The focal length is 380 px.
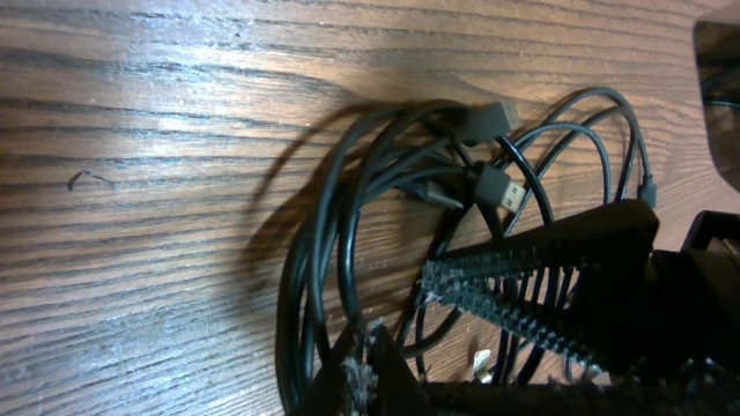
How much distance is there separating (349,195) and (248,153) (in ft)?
0.108

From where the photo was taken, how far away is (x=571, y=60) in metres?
0.207

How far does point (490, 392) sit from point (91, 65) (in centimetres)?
11.8

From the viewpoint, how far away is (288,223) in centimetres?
12.5

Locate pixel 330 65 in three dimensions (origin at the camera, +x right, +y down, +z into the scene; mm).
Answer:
(-13, -46, 121)

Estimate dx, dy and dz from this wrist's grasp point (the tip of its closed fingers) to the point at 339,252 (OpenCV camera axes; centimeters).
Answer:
(-0.9, -2.1, 1.7)

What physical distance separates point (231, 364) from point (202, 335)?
0.016 metres

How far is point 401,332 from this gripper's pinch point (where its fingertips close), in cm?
8.3

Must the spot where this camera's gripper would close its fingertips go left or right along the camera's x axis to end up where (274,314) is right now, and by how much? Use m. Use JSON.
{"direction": "left", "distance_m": 0.033}

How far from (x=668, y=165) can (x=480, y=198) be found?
30.5cm

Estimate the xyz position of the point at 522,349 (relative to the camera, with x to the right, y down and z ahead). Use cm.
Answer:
(10.0, 9.4, 24.9)

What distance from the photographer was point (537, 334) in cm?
14.3

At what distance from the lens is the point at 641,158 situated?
12.13 inches

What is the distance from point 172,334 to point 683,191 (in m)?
0.500

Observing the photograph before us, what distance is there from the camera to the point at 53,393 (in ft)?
0.316

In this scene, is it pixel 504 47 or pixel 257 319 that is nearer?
pixel 257 319

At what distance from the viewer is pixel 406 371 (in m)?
0.067

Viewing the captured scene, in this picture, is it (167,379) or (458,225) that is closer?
(167,379)

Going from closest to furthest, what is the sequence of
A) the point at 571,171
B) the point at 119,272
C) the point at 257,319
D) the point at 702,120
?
the point at 119,272
the point at 257,319
the point at 571,171
the point at 702,120

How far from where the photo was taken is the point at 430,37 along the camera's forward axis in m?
0.143

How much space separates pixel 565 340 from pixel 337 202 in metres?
0.102

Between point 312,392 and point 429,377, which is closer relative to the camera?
point 312,392

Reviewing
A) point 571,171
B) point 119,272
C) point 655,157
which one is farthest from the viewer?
point 655,157

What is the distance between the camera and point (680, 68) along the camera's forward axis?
31.1 cm

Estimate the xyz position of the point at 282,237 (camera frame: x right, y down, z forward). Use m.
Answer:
(-0.030, 0.009, 0.126)

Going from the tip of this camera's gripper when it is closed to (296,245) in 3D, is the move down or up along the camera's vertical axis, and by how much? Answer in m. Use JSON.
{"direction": "up", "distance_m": 0.022}

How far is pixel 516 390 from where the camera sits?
84 millimetres
